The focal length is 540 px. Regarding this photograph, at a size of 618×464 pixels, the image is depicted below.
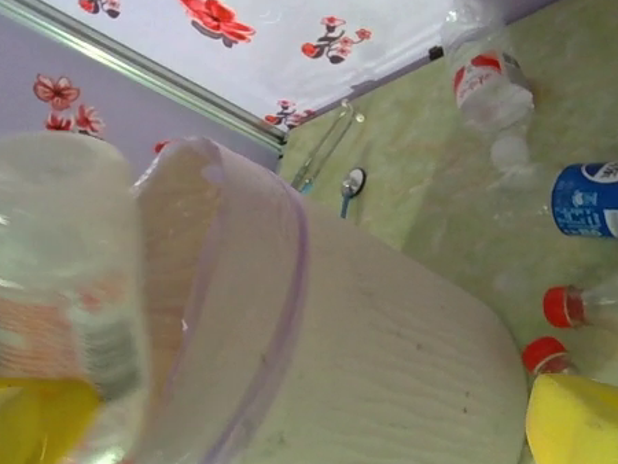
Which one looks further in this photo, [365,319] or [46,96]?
[46,96]

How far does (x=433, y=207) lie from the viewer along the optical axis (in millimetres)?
602

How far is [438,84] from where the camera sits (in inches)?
26.45

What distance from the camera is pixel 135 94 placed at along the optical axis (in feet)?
2.94

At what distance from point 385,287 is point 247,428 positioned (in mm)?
115

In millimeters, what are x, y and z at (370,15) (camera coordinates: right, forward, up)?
(78, 676, 278)

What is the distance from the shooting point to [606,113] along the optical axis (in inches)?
18.56

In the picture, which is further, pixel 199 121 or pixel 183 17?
pixel 199 121

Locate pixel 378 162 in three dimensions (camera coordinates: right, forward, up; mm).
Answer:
(92, 716, 93)

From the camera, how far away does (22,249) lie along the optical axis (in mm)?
158

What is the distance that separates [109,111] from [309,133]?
34.1 cm

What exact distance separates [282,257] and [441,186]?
361 millimetres

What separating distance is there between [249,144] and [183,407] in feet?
2.63

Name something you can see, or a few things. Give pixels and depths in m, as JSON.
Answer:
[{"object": "white ribbed bin", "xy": [381, 389], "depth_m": 0.317}, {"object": "blurred red-labelled bottle", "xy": [37, 265], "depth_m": 0.160}]

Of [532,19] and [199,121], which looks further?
[199,121]

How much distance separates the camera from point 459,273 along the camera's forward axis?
0.54 metres

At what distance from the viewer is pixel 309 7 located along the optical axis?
0.69 metres

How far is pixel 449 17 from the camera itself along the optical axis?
0.64 m
